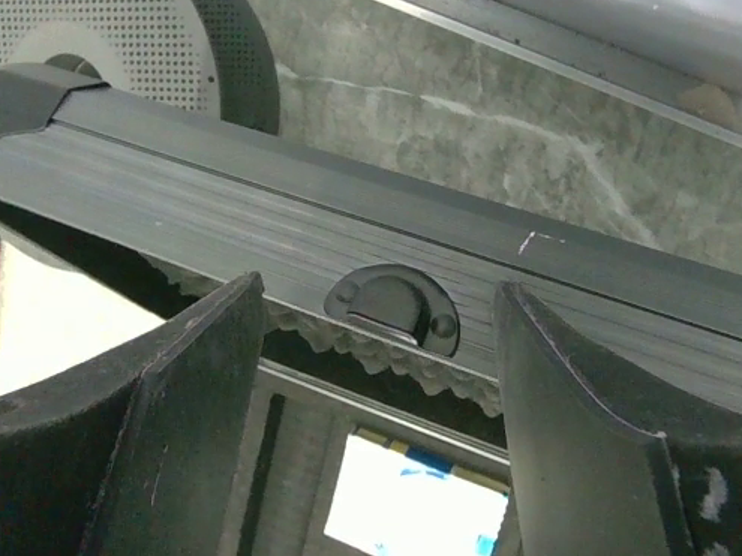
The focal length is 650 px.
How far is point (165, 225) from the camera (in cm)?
17.5
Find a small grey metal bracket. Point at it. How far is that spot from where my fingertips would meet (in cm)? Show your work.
Where the fingertips would meet: pixel (375, 290), depth ≈ 14.9 cm
Small grey metal bracket: pixel (390, 300), depth ≈ 16.1 cm
Ahead = object depth − fingertip depth = 16.1 − 14.9 = 1.2 cm
Right of the fingertips ≈ 0.3 cm
Down from the fingertips ≈ 0.4 cm
Straight-line distance = √(ahead² + right² + down²) = √(1.2² + 0.3² + 0.4²) = 1.3 cm
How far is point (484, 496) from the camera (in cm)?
33.6
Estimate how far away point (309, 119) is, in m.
0.396
